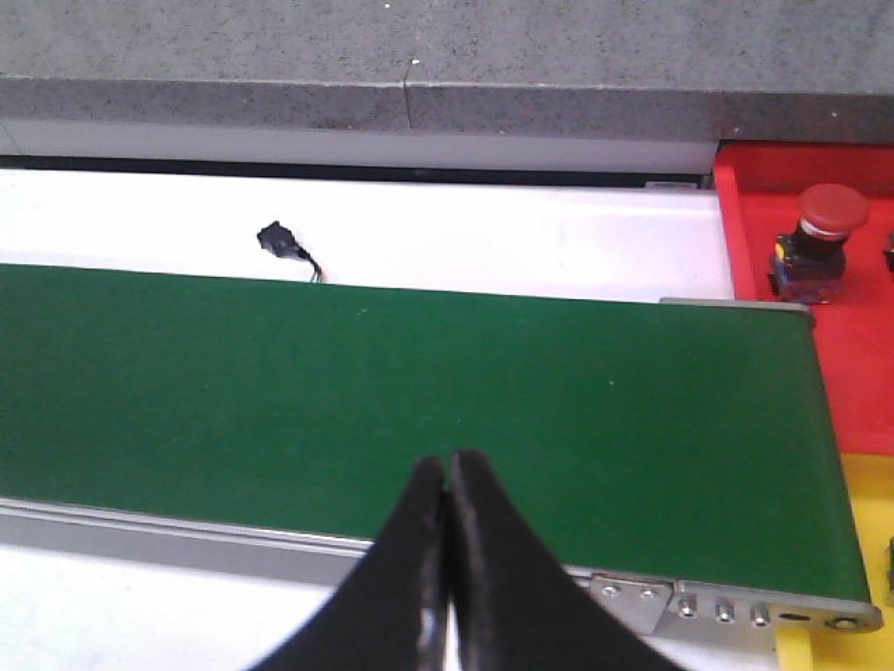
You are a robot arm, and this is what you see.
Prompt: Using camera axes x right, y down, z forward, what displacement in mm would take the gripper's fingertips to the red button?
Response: 214, -95, 272

